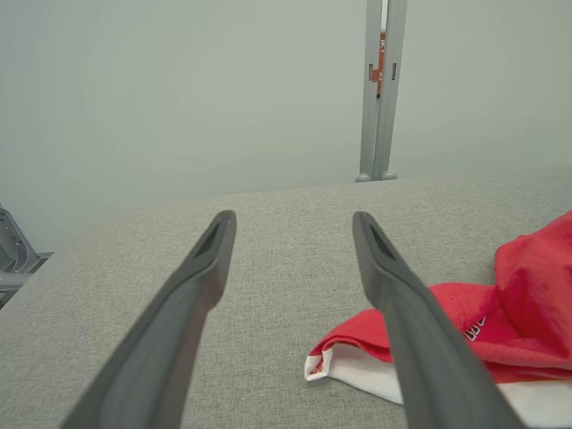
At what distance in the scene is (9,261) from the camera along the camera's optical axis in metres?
0.822

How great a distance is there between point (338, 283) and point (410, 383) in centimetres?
20.6

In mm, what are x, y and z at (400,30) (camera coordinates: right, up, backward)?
(238, 382, -589)

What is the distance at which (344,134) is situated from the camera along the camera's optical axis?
2.303ft

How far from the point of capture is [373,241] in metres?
0.092

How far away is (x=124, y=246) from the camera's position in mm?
358

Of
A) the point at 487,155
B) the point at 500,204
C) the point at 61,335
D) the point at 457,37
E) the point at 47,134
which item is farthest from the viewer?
the point at 487,155

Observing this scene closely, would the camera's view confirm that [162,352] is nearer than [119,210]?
Yes

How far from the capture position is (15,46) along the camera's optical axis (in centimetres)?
56.3

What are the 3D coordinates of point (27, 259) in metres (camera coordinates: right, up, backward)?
(-0.751, -0.132, -0.826)

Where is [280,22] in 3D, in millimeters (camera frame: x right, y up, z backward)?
(-10, 387, -571)

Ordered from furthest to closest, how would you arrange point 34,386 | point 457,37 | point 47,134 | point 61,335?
point 47,134
point 457,37
point 61,335
point 34,386

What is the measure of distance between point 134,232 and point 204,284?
35.4cm

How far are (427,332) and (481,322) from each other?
7.72 inches

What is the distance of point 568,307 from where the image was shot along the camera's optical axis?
0.572ft

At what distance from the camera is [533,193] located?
376mm

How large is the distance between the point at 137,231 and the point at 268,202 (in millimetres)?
179

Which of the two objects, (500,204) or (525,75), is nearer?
(500,204)

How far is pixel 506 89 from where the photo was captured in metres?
0.655

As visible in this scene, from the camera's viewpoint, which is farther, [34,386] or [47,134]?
[47,134]

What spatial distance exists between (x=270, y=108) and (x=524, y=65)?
578 mm

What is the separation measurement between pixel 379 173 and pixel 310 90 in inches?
11.09

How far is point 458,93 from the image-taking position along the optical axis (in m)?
0.659
